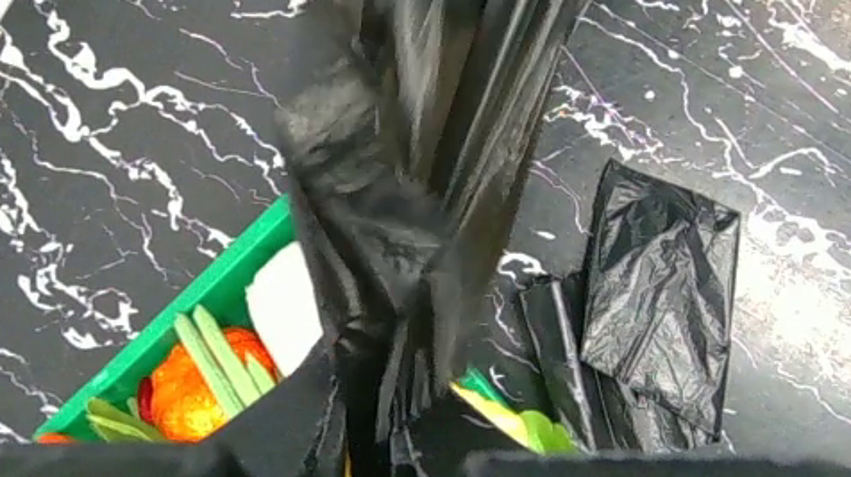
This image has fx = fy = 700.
the black trash bag at pixel column 665, row 243, width
Report lengths in millimeters. Format: JSON Answer: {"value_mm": 83}
In the real world, how long is the black trash bag at pixel column 665, row 243 in millimeters? Format: JSON Answer: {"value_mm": 125}
